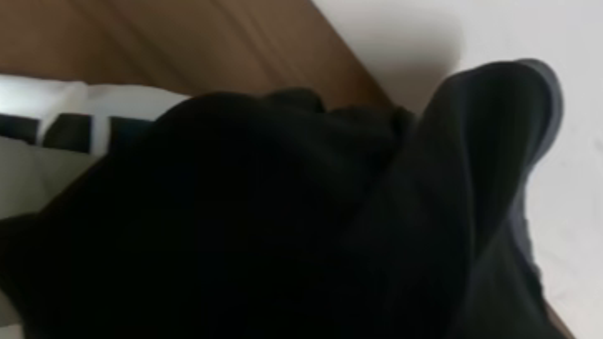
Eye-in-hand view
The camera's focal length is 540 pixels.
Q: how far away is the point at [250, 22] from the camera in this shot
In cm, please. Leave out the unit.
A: 38.1
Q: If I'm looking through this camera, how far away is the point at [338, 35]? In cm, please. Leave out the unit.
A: 42.7
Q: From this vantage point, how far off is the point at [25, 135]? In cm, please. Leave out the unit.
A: 25.9
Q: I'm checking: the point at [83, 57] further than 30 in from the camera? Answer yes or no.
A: no
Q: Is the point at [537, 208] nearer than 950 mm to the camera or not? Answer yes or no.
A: yes
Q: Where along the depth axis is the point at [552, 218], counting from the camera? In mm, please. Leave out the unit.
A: 423
